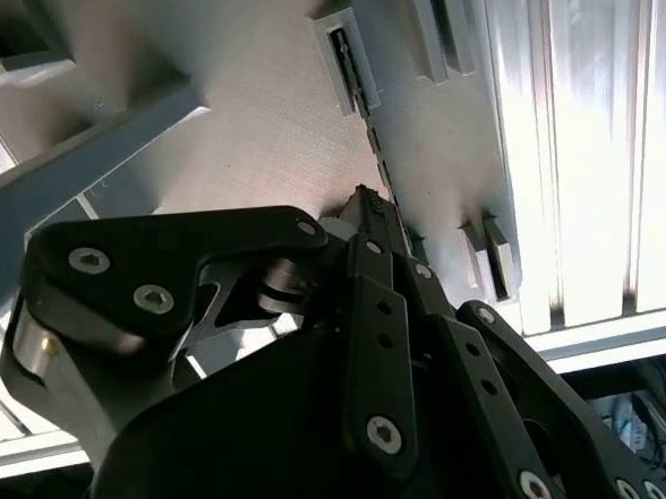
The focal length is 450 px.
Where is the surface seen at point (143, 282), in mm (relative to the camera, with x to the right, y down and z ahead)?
(-33, 6, 79)

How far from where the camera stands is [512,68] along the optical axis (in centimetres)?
18.5

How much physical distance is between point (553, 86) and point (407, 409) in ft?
0.561

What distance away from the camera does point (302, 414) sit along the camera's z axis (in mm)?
72

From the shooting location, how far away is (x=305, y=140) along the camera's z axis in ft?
0.648

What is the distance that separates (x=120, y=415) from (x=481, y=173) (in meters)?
0.179

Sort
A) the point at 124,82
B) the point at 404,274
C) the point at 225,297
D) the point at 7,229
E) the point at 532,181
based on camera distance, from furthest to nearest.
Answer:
the point at 532,181 > the point at 124,82 > the point at 404,274 > the point at 225,297 > the point at 7,229

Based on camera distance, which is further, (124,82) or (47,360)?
(124,82)

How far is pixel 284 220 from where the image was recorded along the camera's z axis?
115 mm

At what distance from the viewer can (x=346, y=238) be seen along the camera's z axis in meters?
0.137

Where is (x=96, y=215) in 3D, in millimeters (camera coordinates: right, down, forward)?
(-92, -13, 174)

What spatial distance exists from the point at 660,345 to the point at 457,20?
228 mm

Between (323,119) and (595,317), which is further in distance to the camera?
(595,317)

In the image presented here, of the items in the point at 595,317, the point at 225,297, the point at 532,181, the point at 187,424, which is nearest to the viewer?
the point at 187,424

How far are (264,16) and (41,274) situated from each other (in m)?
0.140

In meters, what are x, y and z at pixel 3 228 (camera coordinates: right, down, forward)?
(-0.061, -0.004, 0.083)

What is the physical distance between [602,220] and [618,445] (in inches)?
6.24

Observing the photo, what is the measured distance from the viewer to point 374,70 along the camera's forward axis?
0.597ft

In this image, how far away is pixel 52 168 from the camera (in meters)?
0.099

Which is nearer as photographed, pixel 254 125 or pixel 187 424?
pixel 187 424

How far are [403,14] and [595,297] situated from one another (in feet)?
0.592

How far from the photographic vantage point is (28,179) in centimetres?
9.1

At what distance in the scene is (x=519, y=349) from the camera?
11.2 centimetres
